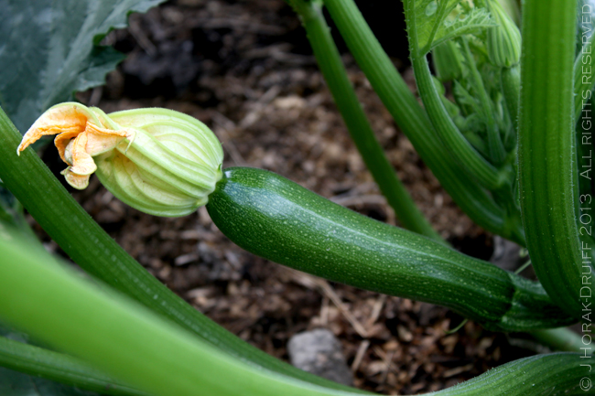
What's the camera's distance to the unripe zucchini at <372, 252>? Use centimetres. Answer in a sentence.
The camera sees the unripe zucchini at <372, 252> at a depth of 36.3 centimeters.
Which is the far one, the green flower bud at <135, 154> or point <130, 40>? Answer in a sentence.
From the camera's viewpoint, the farther of the green flower bud at <135, 154> and point <130, 40> is point <130, 40>.
For this image, determine the depth of the small stone at <319, 355>. Use centimetres. Answer in a sentence.
Seen from the camera, the small stone at <319, 355> lies at a depth of 46.0 centimeters.
